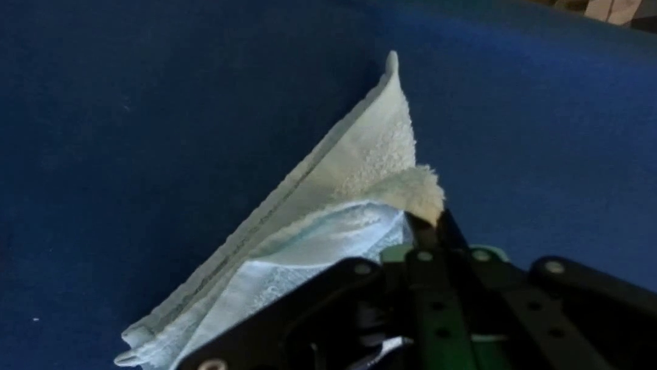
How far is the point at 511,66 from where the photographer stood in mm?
246

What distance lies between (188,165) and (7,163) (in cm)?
9.4

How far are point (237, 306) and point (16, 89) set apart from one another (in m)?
0.163

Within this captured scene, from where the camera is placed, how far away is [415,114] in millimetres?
249

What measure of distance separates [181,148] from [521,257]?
0.203 metres

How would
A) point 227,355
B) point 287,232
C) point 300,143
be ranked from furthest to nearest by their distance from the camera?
point 300,143 → point 287,232 → point 227,355

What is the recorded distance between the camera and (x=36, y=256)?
24.9cm

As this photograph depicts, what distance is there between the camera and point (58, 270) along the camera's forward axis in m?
0.250

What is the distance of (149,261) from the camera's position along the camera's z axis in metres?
0.251

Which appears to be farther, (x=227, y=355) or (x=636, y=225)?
(x=636, y=225)

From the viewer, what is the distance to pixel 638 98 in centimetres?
24.9

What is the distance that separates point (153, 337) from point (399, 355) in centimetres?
19.3

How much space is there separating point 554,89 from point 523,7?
4.9 centimetres

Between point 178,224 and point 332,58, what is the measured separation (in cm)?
12.4

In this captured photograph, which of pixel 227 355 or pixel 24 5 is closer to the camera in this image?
pixel 227 355

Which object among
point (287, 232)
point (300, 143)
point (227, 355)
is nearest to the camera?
point (227, 355)

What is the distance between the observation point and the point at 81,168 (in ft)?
0.807

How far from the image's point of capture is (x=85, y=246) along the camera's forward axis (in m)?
0.249

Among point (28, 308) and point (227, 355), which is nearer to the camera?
point (227, 355)

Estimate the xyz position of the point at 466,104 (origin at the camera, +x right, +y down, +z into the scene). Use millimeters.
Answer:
(78, -45, 249)

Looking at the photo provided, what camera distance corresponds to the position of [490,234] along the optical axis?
256mm

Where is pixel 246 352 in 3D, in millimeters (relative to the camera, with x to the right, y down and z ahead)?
(-16, 34, 91)

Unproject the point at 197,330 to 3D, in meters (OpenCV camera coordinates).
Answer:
(-0.071, 0.078, 0.245)
